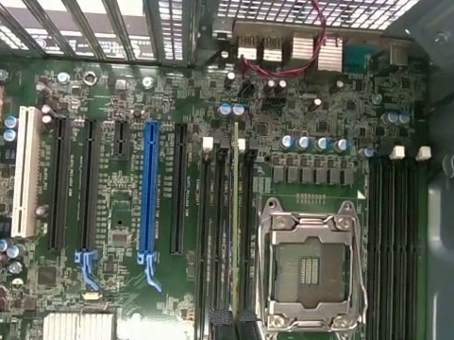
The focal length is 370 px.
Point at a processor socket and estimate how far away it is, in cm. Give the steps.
Location: (311, 268)
Opposite edges: (310, 330), (311, 212)
Size in pixels = sqrt((311 - 310)**2 + (330 - 212)**2) = 118 px
Physical size ~ 8.4 cm
Distance from the camera = focal length * physical size / size in pixels = 370 * 8.4 / 118 = 26.3 cm
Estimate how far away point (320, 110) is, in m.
0.276
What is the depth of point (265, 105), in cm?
26.6
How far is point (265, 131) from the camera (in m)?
0.271
